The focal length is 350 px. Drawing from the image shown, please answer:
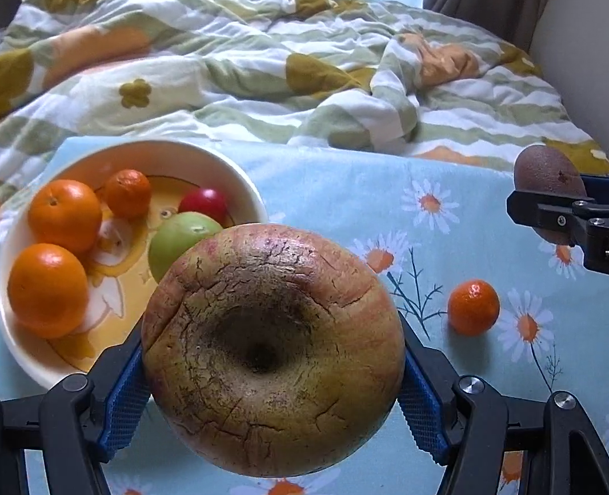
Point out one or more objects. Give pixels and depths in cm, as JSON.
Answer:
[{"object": "tangerine", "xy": [473, 306], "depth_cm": 20.6}, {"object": "rumpled quilt", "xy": [219, 61], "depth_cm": 62.1}, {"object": "bowl", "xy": [11, 335], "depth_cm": 15.9}, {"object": "large yellow-red apple", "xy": [271, 352], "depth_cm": 7.6}]

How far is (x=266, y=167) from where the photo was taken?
0.955ft

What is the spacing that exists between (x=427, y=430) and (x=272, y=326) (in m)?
0.05

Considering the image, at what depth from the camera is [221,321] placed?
0.248 feet

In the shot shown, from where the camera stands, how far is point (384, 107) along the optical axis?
0.52m

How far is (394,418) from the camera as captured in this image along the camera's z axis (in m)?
0.20

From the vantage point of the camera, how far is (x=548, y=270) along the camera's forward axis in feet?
0.85

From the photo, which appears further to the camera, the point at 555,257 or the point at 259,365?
the point at 555,257

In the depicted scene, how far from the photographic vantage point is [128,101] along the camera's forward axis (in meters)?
0.57

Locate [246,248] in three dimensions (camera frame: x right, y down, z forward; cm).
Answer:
(-1.3, 0.0, 8.1)

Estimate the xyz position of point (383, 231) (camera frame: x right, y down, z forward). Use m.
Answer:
(0.061, -0.012, 0.266)

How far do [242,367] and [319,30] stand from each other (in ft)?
3.15

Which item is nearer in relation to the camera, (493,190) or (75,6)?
(493,190)

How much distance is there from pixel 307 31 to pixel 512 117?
0.57 metres

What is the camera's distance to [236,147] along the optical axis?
0.30 metres

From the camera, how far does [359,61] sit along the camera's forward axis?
721 millimetres

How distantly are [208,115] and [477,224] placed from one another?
49.3 centimetres

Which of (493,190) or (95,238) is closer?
(95,238)
